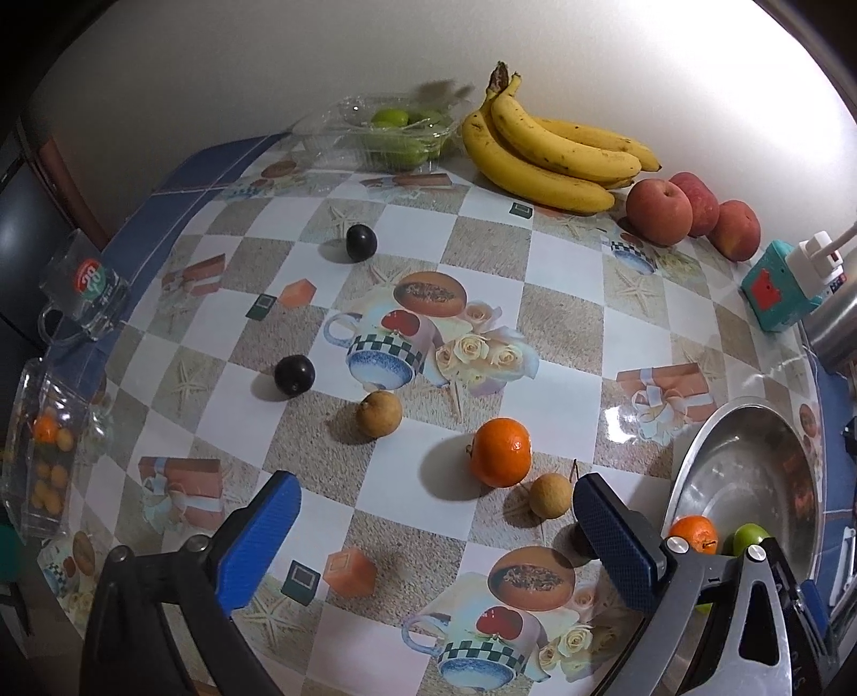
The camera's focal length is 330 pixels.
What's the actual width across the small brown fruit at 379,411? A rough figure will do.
3 cm
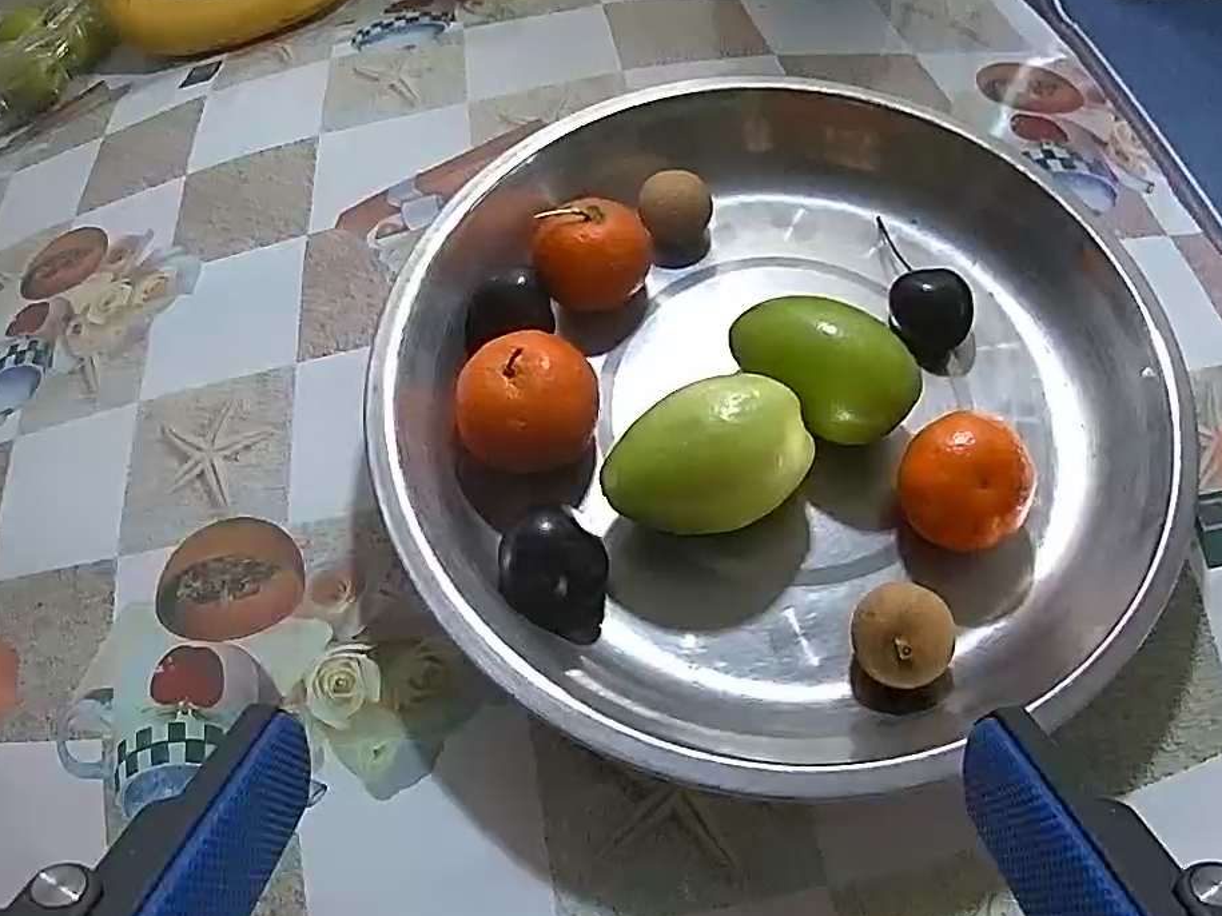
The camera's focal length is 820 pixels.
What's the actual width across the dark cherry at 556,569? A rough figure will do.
3 cm
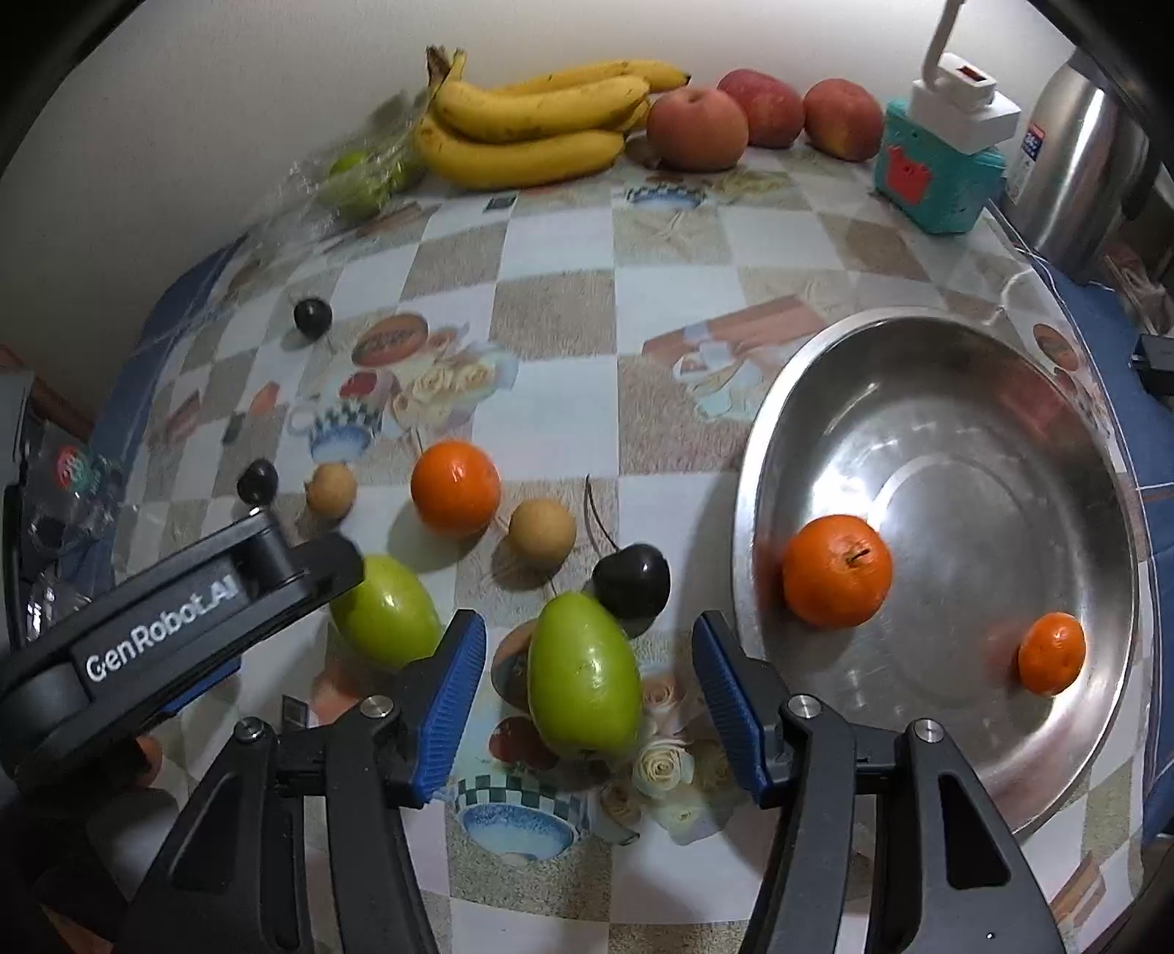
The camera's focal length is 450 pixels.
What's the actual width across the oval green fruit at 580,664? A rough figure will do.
3 cm
